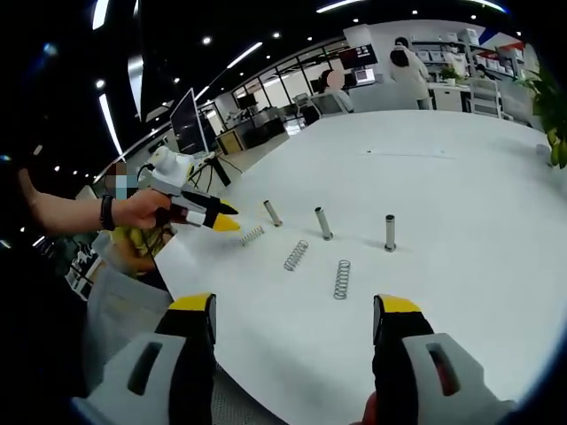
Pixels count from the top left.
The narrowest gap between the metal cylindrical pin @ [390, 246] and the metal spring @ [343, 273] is 5.5 cm.
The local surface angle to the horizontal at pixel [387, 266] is 0°.
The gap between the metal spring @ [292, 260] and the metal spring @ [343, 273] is 6.4 cm.
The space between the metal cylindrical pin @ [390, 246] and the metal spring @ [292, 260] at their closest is 12.4 cm.
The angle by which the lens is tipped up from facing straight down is 57°.
